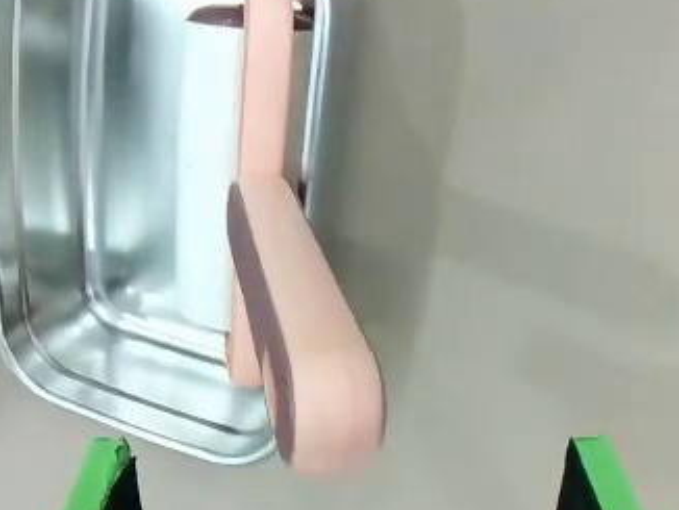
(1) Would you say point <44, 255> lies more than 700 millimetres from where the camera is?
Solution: no
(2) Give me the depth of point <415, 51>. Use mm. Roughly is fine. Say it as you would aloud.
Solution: two hundred forty-five millimetres
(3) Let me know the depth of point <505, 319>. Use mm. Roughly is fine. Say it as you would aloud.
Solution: two hundred sixty-five millimetres
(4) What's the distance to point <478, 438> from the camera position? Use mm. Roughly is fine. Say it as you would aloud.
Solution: two hundred eighty-five millimetres
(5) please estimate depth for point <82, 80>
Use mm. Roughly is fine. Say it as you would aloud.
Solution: two hundred eighty-four millimetres
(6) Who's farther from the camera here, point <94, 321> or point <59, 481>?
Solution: point <59, 481>
